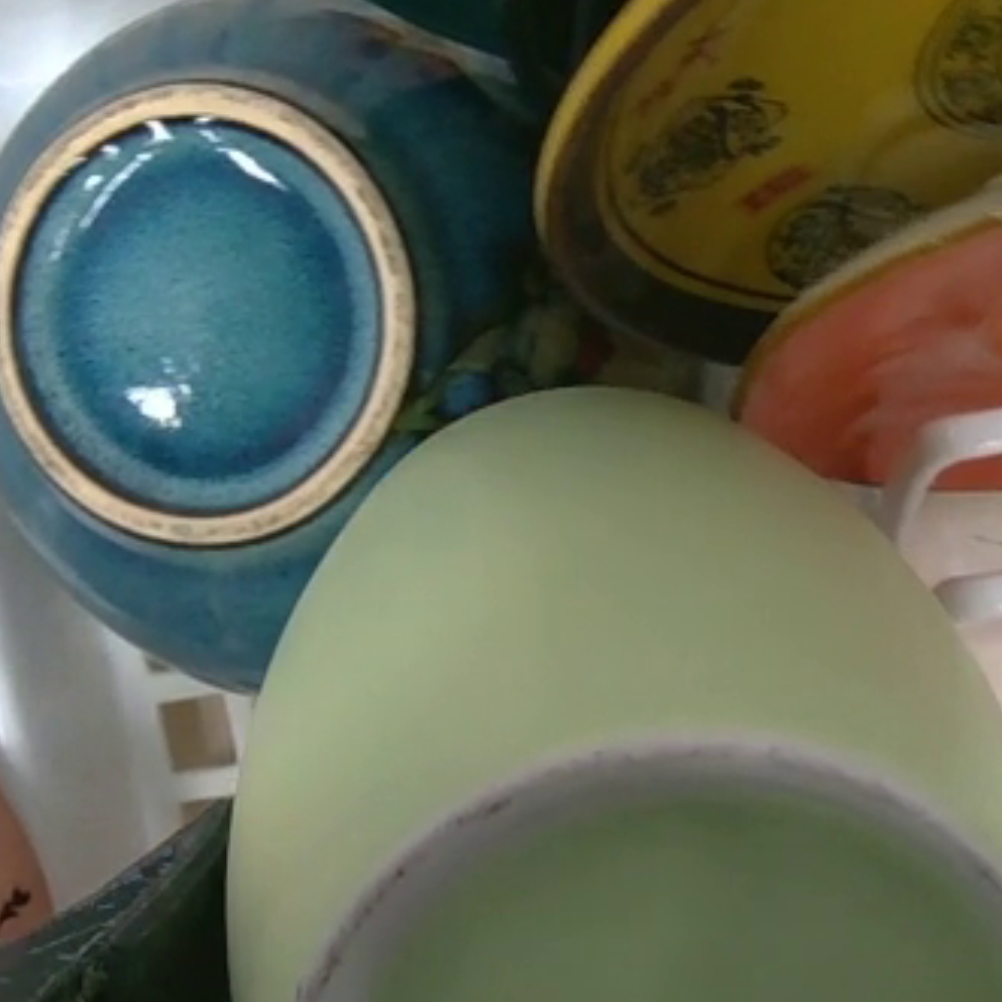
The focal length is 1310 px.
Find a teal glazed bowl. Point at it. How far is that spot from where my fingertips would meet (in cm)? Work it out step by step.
Where the fingertips would meet: at (647, 838), depth ≈ 14.9 cm
Teal glazed bowl: at (258, 298), depth ≈ 17.3 cm
Ahead = object depth − fingertip depth = 17.3 − 14.9 = 2.4 cm
Right of the fingertips ≈ -5.2 cm
Down from the fingertips ≈ -6.8 cm
Straight-line distance = √(ahead² + right² + down²) = √(2.4² + (-5.2)² + (-6.8)²) = 8.9 cm
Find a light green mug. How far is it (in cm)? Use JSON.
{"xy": [649, 952], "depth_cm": 9.0}
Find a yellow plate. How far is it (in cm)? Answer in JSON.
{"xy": [837, 65], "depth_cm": 15.0}
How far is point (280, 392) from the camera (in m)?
0.175
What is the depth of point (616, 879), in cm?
8.7
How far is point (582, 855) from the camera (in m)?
0.086
